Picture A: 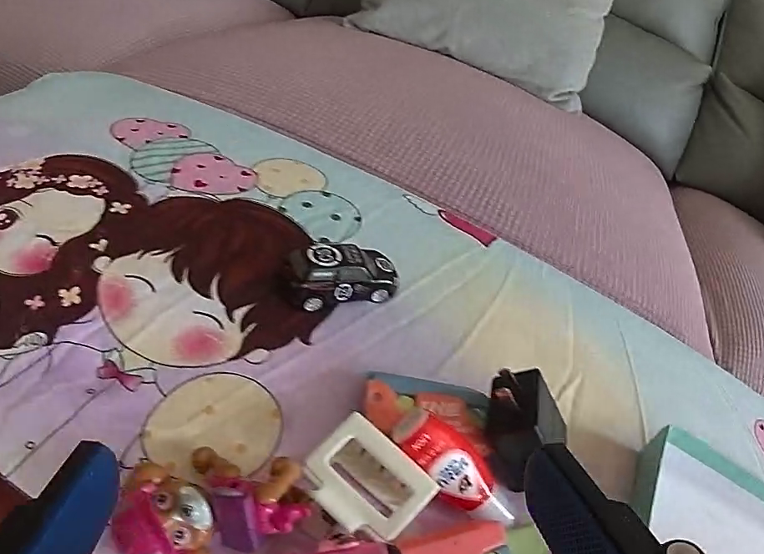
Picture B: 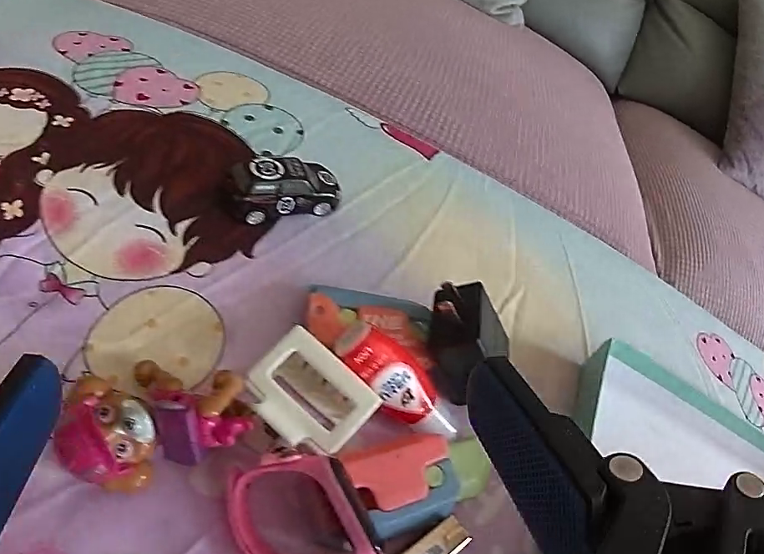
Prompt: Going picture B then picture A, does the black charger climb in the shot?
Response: No.

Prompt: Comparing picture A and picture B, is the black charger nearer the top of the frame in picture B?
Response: Yes.

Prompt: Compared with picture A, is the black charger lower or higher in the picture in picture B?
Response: Higher.

